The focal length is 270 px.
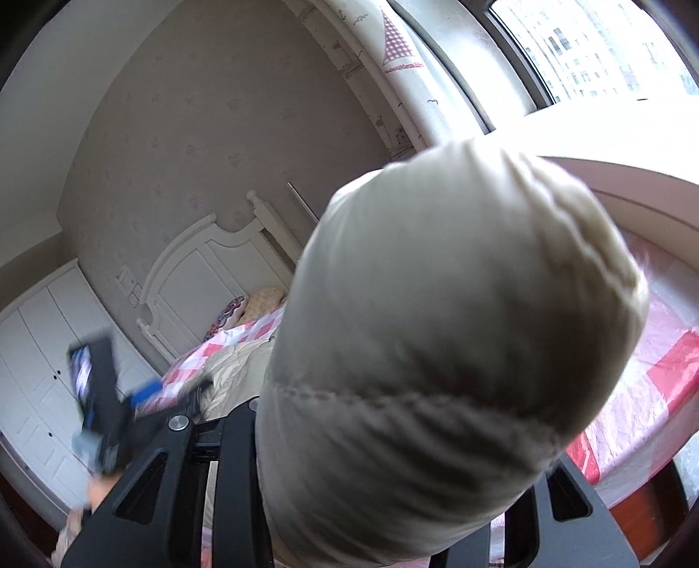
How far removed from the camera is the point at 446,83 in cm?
60.8

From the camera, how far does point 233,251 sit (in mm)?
1428

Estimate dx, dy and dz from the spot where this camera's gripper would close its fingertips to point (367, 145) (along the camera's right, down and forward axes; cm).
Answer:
(8.5, -72.8, 104.9)

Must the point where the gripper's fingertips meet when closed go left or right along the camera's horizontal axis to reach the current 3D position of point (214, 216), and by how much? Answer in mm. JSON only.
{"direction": "left", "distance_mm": 771}

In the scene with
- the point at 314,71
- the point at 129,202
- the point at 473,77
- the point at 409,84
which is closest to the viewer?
the point at 409,84

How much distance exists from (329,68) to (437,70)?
678 mm

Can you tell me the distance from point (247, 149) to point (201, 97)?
1.546 feet

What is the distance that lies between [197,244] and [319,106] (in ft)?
3.38

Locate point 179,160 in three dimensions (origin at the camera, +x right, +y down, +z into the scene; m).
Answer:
(-0.997, -0.753, 1.226)

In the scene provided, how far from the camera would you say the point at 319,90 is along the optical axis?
1.05 m

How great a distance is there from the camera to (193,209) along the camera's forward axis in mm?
1359

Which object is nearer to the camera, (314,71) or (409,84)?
(409,84)

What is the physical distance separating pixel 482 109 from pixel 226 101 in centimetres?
123.9

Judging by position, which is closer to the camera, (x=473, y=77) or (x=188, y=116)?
(x=473, y=77)

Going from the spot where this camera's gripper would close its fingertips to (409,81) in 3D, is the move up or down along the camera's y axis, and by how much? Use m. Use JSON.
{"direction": "up", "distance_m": 0.512}

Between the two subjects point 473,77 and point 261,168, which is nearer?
point 473,77

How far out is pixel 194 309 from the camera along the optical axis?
1615 mm

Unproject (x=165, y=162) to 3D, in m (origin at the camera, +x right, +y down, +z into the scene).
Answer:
(-1.112, -0.764, 1.228)

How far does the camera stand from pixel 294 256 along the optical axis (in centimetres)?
141.8

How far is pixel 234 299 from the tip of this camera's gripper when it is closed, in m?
1.59

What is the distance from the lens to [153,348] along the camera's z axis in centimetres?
187.9

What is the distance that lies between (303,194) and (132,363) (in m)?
2.19

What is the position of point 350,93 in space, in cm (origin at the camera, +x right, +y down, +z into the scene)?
(0.4, -93.8, 105.2)

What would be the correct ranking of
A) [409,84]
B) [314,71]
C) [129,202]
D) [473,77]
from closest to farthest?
[409,84], [473,77], [314,71], [129,202]

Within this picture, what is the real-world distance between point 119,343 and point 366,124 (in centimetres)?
263.1

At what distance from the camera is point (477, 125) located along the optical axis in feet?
2.25

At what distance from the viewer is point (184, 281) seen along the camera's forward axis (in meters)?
1.52
